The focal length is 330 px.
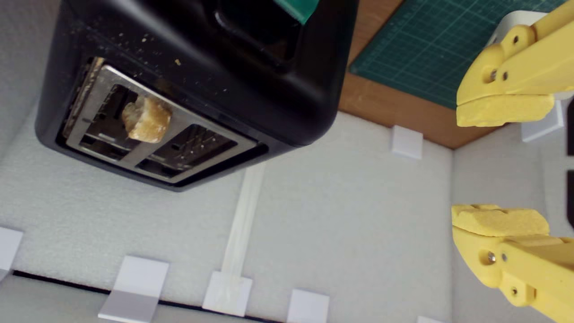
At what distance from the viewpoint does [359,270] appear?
66.7 centimetres

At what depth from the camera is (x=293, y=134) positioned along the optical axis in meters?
0.311

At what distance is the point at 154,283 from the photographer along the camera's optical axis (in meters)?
0.546

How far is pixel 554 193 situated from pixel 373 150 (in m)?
0.322

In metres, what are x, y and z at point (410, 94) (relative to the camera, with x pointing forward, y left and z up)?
(0.661, -0.266, 0.141)

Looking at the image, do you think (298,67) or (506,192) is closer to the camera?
(298,67)

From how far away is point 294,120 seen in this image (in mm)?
298

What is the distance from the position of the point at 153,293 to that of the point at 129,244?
88 millimetres

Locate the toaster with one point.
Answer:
(215, 85)

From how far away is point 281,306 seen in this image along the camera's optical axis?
60.9cm

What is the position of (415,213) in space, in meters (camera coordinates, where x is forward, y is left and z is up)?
(0.730, -0.305, -0.104)

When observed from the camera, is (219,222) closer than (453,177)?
Yes

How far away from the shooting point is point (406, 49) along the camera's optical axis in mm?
564

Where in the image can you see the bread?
(146,120)

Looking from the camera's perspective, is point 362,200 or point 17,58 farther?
point 362,200

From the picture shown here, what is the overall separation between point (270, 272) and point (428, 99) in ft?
1.493

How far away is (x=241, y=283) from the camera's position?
23.44 inches

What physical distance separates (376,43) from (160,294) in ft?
1.804

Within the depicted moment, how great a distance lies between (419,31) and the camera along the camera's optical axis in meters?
0.528
